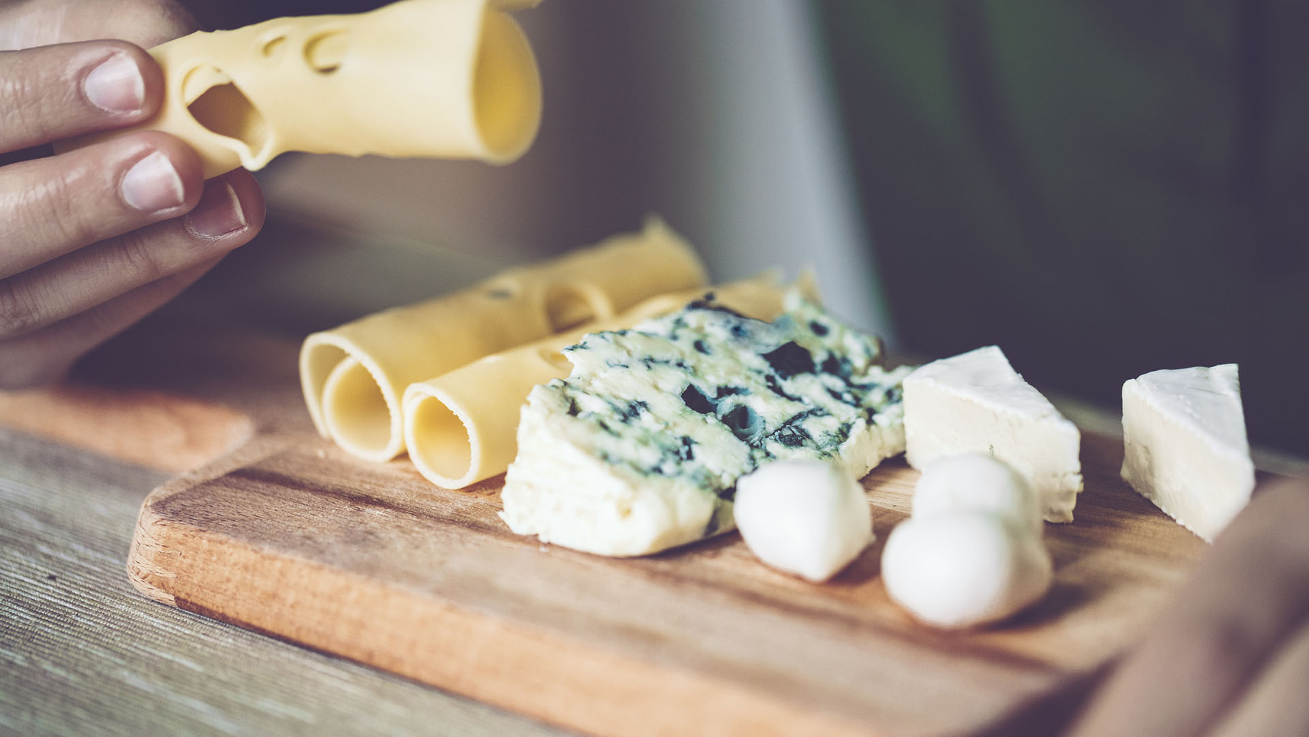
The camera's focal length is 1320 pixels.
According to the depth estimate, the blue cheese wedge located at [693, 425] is 0.27 m from the camera.
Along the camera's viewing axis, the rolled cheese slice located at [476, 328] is 0.32 m out.
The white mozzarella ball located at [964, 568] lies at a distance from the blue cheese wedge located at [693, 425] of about 0.07 m.
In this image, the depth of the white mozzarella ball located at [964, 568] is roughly 0.22 m.
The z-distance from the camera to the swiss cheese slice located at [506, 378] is 0.28 m.
